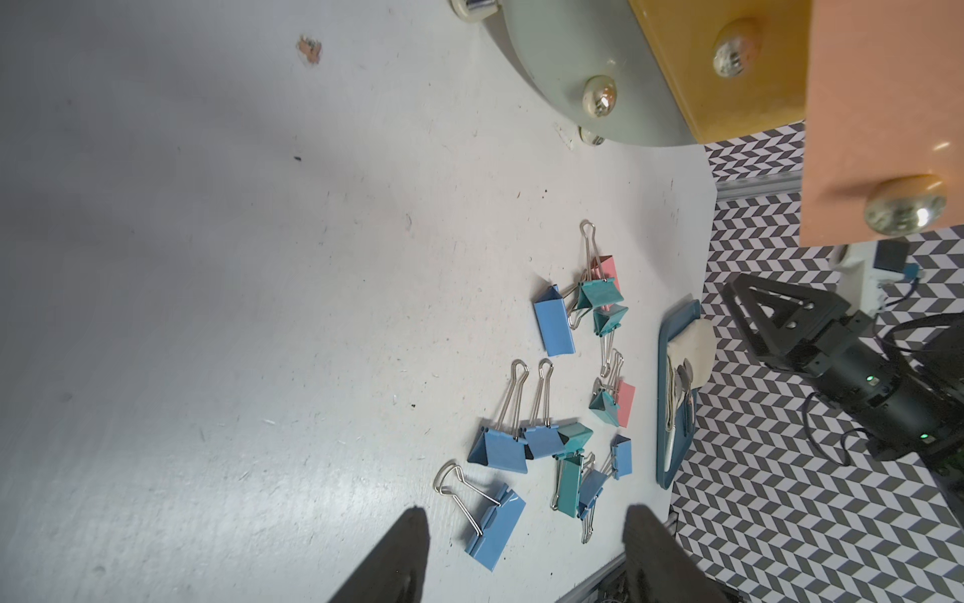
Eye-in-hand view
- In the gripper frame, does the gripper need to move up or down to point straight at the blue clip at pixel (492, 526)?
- down
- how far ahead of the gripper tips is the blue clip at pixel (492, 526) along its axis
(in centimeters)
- roughly 10.2 cm
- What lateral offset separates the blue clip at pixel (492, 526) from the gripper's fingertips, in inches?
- 0.5 in to the left
